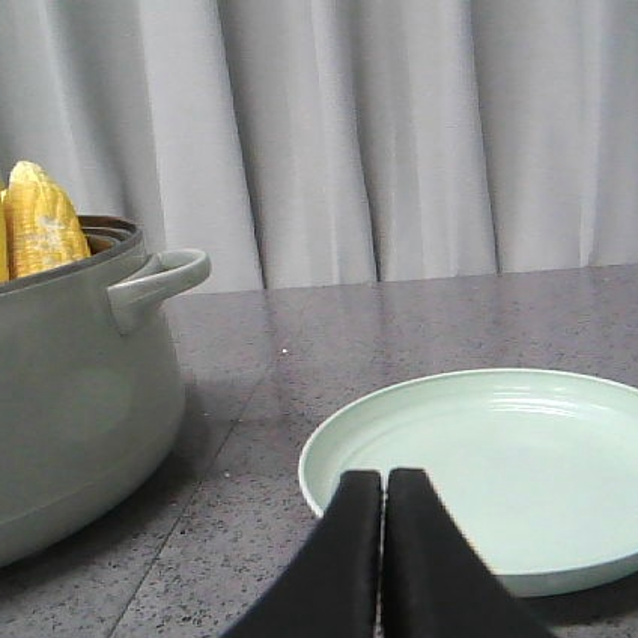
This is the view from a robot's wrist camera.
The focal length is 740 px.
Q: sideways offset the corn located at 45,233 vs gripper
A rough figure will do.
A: left: 188 mm
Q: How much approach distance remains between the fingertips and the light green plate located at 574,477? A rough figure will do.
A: 221 mm
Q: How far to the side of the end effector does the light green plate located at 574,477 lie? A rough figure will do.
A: right: 97 mm
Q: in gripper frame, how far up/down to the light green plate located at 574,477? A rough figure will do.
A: down: 128 mm
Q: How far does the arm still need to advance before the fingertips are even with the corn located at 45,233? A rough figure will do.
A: 317 mm
